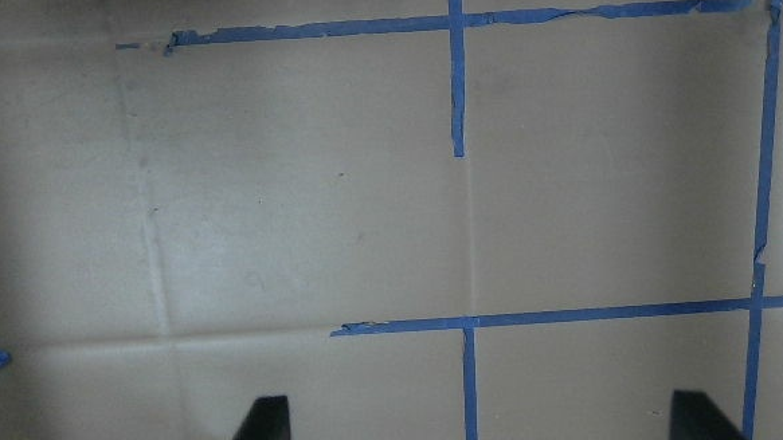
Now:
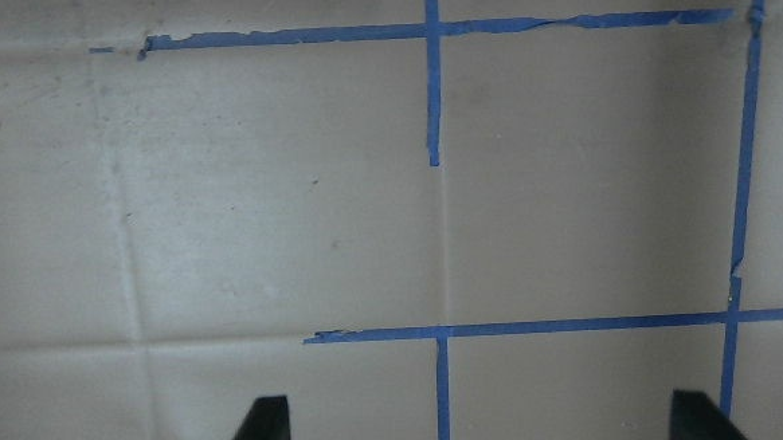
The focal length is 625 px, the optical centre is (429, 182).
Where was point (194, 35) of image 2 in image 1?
[219, 30]
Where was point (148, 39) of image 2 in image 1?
[174, 35]
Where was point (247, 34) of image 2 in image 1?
[273, 28]
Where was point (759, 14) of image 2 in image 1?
[778, 1]
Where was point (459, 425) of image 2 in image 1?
[485, 416]
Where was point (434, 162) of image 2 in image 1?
[459, 153]
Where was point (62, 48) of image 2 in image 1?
[89, 46]
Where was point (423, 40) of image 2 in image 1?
[446, 32]
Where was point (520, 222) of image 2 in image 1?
[544, 211]
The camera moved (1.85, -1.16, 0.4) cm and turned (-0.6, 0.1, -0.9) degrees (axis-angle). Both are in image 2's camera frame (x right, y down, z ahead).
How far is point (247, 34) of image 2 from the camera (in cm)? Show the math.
Match in image 1: (273, 28)
Lens distortion: small
With the camera's turn undone = (273, 28) rotated by (0.6, -0.1, 0.9) degrees = (274, 19)
Disparity in x = 274 - 247 = 27 px
Pixels from centre = 274 - 429 = -155 px
Depth = (focal length · move right - pixels from centre · move ahead) / disparity = (625 · 1.85 - (-155) · 0.4) / 27 = (1156.25 - (-62)) / 27 = 1218.25 / 27 = 45.1 cm
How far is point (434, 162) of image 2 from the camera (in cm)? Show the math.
Match in image 1: (459, 153)
Lens distortion: small
With the camera's turn undone = (459, 153) rotated by (0.6, -0.1, 0.9) degrees = (458, 147)
Disparity in x = 458 - 434 = 24 px
Pixels from centre = 458 - 429 = 29 px
Depth = (focal length · move right - pixels from centre · move ahead) / disparity = (625 · 1.85 - 29 · 0.4) / 24 = (1156.25 - 11.6) / 24 = 1144.65 / 24 = 47.7 cm
